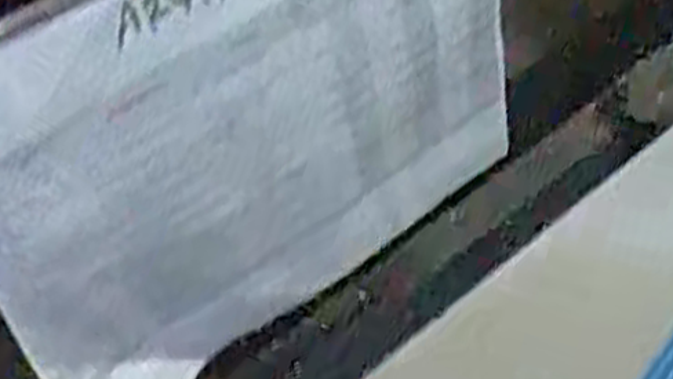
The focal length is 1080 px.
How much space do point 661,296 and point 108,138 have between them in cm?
25.4

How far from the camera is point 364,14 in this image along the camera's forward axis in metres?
0.515

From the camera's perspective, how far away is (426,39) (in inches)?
21.50

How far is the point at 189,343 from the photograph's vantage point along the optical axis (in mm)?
539

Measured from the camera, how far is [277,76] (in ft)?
1.609

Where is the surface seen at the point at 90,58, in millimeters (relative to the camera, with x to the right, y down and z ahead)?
(-96, -51, 432)

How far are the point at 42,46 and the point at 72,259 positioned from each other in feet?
0.307

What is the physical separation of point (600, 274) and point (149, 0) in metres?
0.232

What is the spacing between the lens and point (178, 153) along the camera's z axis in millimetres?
474

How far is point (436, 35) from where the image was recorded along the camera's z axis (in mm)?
550

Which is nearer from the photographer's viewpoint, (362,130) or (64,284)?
(64,284)

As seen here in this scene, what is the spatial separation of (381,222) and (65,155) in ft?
0.643

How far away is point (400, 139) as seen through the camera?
568 millimetres

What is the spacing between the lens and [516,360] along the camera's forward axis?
474 mm

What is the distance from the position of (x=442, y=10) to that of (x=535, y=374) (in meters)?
0.191

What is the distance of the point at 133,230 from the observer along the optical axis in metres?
0.477

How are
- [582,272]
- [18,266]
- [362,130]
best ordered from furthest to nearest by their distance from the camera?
1. [362,130]
2. [582,272]
3. [18,266]

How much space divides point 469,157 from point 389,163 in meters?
0.073

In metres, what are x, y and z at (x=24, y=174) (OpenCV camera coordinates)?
(-0.121, -0.006, 0.431)

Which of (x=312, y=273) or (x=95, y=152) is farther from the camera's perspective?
(x=312, y=273)

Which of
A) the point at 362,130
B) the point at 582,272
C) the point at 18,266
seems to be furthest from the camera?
the point at 362,130

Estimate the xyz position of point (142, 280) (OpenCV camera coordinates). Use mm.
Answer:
(-86, 41, 496)

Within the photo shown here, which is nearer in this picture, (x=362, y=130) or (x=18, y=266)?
(x=18, y=266)
